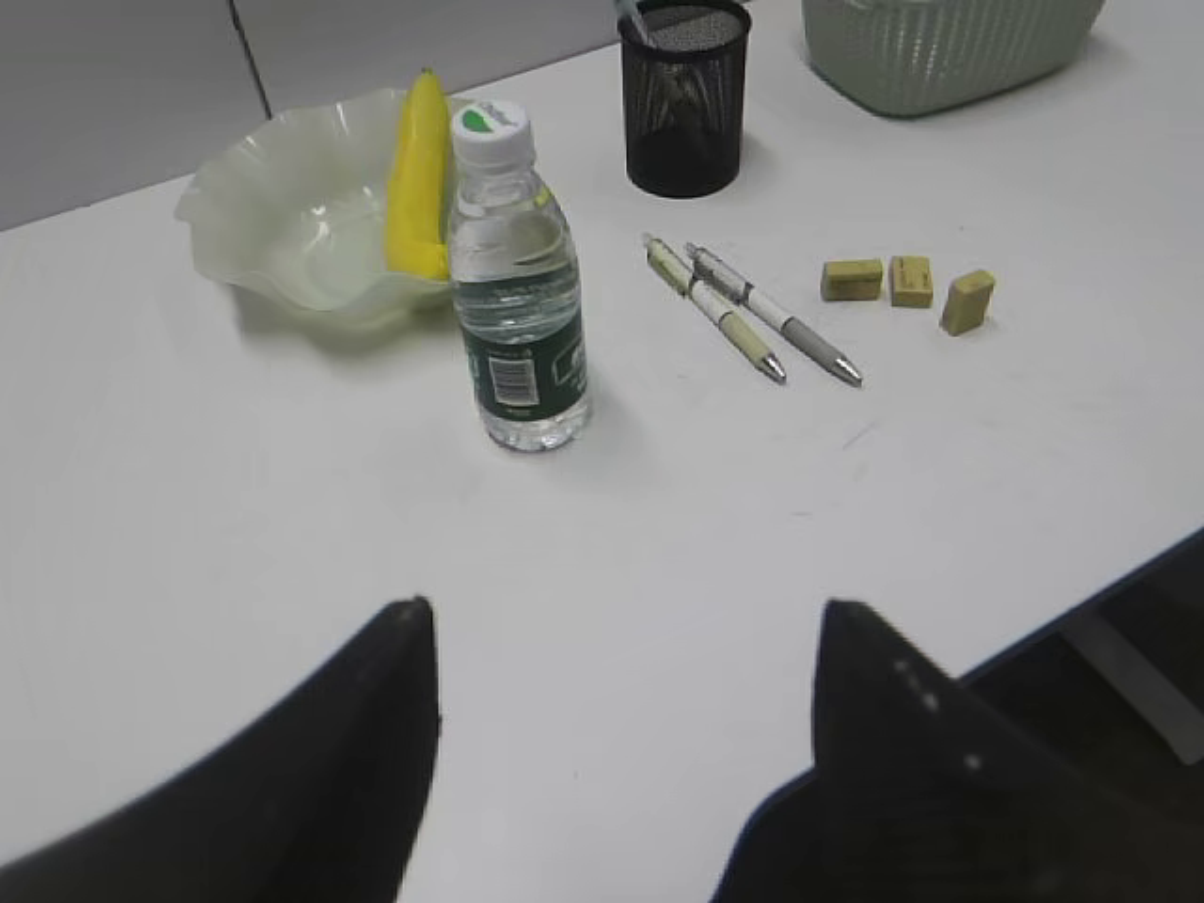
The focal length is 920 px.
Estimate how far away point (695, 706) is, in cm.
37.3
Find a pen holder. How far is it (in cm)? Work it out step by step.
Location: (683, 83)
Edges: (623, 98), (742, 98)
Size in pixels = 742 - 623 = 119 px
Actual size ≈ 7.4 cm
Distance from the camera = focal length * actual size / size in pixels = 920 * 7.4 / 119 = 57.2 cm
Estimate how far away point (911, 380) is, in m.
0.49
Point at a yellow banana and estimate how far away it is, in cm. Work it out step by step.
Location: (416, 249)
Edges: (392, 174), (445, 175)
Size in pixels = sqrt((445 - 392)^2 + (175 - 174)^2) = 53 px
Actual size ≈ 3.2 cm
Distance from the camera = focal length * actual size / size in pixels = 920 * 3.2 / 53 = 55.5 cm
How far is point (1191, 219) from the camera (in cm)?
56.8
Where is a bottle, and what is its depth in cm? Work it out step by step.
Location: (512, 258)
Edges: (454, 284), (576, 265)
Size in pixels = sqrt((576 - 454)^2 + (284 - 265)^2) = 123 px
Actual size ≈ 5.4 cm
Distance from the camera = focal length * actual size / size in pixels = 920 * 5.4 / 123 = 40.4 cm
